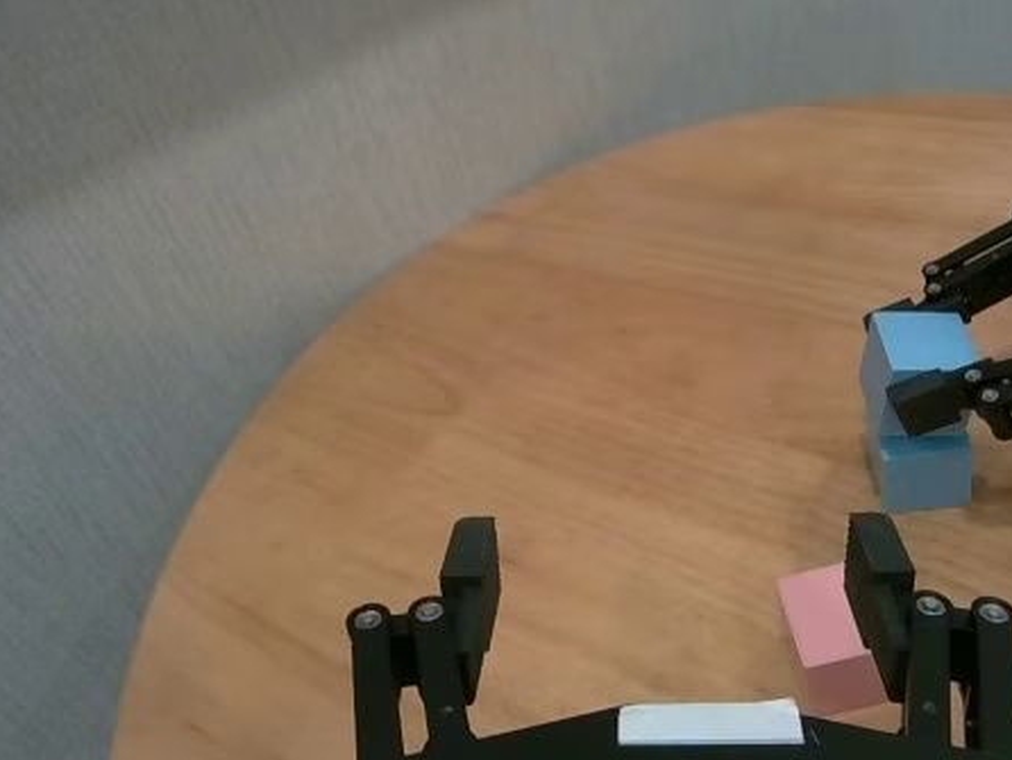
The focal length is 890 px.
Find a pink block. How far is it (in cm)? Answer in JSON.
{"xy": [840, 674], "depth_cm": 24.9}
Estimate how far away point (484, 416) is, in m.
0.39
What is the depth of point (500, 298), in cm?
46.1
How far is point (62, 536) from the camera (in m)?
0.42
